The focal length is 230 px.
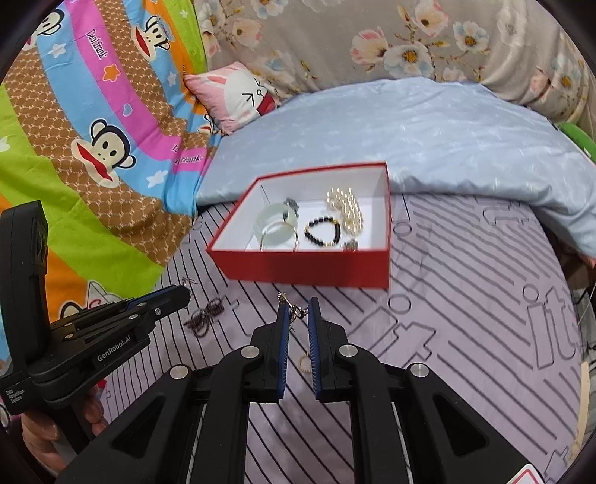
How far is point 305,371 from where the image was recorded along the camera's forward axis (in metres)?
0.21

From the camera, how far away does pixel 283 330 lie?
0.10 metres

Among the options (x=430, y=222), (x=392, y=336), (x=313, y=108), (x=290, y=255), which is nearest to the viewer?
(x=392, y=336)

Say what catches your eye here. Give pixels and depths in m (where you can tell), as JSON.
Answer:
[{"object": "open red box", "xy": [305, 268], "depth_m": 0.256}, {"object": "dark purple bead bracelet", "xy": [205, 315]}, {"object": "gold ring", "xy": [304, 363]}, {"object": "silver earring", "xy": [292, 309]}]

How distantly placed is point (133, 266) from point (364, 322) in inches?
18.12

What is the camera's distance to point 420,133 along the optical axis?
423 mm

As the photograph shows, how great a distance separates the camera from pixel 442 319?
0.20 meters

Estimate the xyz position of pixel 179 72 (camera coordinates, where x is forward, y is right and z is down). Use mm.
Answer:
(614, -473, -701)

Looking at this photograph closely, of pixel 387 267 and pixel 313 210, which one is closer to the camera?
pixel 387 267

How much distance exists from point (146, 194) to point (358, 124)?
575 millimetres

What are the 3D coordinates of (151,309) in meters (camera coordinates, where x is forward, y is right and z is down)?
(0.133, -0.102, 0.041)

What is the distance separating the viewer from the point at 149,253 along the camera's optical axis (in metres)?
0.46

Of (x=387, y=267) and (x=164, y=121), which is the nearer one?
(x=387, y=267)

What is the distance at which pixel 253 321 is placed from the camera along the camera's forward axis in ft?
0.89

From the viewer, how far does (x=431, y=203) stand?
31.3cm

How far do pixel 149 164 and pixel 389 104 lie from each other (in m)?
0.77

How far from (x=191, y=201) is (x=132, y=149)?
0.27 metres

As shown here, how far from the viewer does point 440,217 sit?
11.35 inches
